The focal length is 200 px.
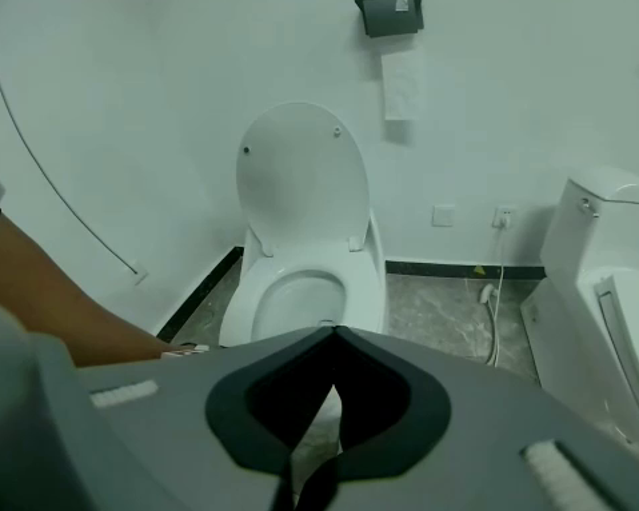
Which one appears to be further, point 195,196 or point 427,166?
point 195,196

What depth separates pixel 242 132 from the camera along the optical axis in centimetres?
75.7

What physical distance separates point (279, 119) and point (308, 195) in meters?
0.21

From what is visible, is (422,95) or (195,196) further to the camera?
(195,196)

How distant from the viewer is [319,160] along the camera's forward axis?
47.0 cm

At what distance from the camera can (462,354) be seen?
0.62 metres

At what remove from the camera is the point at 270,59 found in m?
0.51

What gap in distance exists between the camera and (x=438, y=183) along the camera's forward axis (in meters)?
0.62

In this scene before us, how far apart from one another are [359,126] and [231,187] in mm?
738

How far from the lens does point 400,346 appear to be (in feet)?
0.29

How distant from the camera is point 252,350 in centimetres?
8.5

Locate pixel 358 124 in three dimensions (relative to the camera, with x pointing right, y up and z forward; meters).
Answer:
(0.126, 0.441, 0.587)

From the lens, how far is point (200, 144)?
87.7 cm

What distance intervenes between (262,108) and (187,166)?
24.35 inches

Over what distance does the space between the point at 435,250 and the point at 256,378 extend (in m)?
0.93

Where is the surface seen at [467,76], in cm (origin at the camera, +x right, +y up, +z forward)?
(42.1, 50.9, 35.6)
